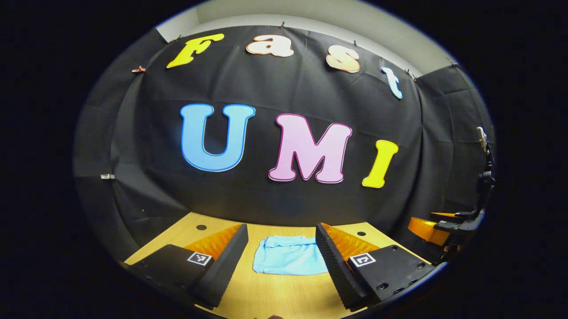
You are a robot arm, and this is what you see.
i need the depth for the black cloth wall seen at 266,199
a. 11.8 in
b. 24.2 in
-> b. 24.2 in
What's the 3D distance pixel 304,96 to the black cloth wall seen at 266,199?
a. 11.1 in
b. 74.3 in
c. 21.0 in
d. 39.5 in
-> c. 21.0 in
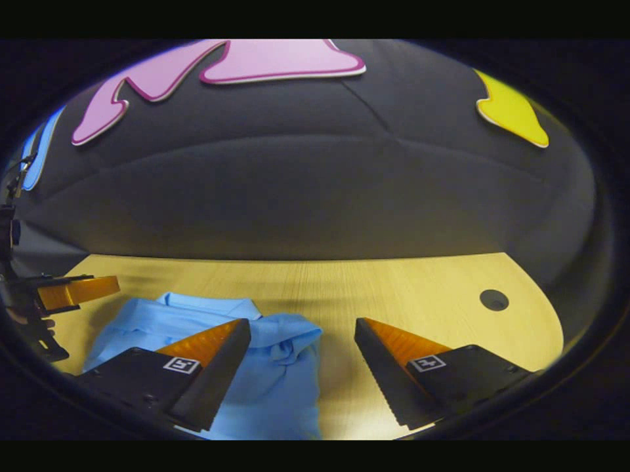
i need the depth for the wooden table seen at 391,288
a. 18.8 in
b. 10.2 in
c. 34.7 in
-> b. 10.2 in
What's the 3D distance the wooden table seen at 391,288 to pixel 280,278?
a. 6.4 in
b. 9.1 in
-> a. 6.4 in
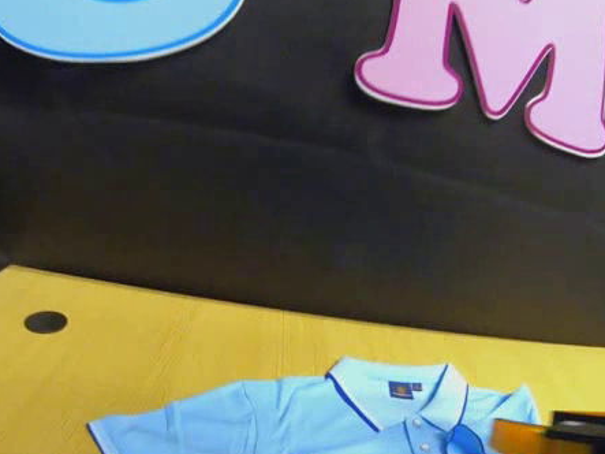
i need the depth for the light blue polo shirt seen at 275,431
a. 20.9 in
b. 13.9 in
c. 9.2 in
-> b. 13.9 in
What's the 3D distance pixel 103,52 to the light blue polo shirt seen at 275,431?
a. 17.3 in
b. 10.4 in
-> a. 17.3 in
